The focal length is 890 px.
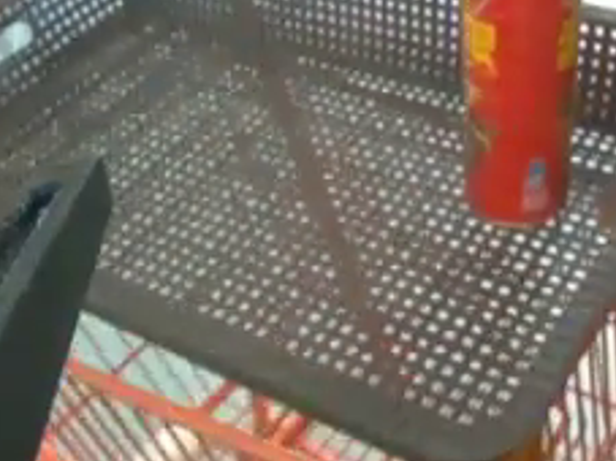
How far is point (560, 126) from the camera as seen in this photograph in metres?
0.500

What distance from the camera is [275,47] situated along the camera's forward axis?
2.392ft

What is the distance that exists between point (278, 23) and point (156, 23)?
4.79 inches

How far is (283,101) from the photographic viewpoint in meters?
0.676

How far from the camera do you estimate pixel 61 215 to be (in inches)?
4.65

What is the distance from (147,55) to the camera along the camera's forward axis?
2.446 ft

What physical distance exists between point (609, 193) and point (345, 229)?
0.167m

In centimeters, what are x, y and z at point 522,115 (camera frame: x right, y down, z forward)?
(12.1, -6.5, 49.1)

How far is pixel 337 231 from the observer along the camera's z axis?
1.833 ft

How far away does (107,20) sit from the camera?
78.5 centimetres

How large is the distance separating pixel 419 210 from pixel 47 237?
468mm

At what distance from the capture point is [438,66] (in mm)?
653

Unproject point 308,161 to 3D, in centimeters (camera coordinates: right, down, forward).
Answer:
(0.1, -4.8, 62.4)

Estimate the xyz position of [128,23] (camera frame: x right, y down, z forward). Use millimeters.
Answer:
(-154, -181, 790)

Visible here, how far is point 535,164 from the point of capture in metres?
0.513
